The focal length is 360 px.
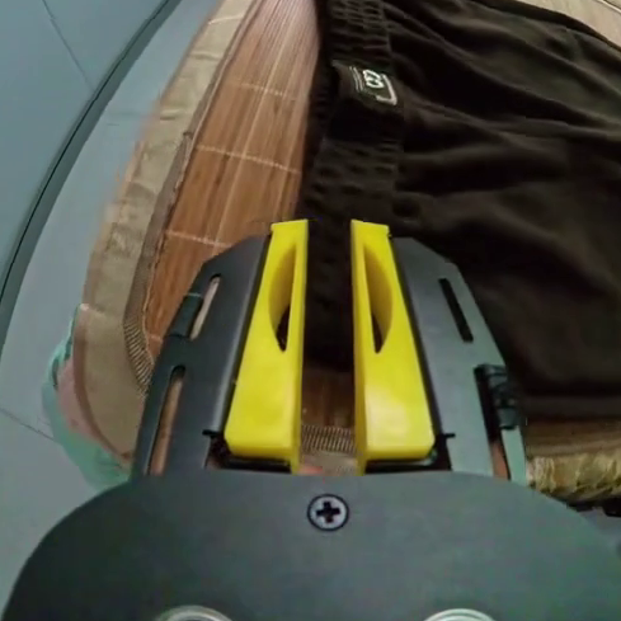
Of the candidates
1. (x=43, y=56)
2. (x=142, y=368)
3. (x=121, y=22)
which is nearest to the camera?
(x=142, y=368)

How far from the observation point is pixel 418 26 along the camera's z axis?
10.04 inches

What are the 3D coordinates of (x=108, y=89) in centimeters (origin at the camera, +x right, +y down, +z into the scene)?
(-59.9, -60.0, 80.0)

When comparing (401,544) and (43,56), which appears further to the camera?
(43,56)

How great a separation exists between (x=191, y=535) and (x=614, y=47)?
0.688m

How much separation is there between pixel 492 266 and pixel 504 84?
191 mm

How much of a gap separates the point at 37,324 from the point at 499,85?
3.282ft

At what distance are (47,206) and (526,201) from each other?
1.023 metres

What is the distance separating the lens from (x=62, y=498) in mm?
680

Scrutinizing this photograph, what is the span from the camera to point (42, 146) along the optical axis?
2.192 ft

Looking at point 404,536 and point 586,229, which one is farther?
point 586,229

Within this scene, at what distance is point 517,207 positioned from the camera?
241mm

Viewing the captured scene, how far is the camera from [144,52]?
85.6 centimetres

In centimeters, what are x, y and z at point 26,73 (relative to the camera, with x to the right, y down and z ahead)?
(-63.3, -46.6, 50.9)

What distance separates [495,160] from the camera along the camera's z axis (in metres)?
0.241

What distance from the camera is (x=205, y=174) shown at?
214 mm

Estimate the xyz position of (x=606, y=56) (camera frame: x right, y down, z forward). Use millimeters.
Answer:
(411, -322, 296)

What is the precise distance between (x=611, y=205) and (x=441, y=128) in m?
0.193

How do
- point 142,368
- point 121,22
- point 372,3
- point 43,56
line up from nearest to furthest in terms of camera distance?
point 142,368
point 372,3
point 43,56
point 121,22

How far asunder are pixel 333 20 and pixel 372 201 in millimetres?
173

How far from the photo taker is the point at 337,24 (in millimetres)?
230

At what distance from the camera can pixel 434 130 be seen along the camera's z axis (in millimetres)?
234

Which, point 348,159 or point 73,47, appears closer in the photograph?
point 348,159
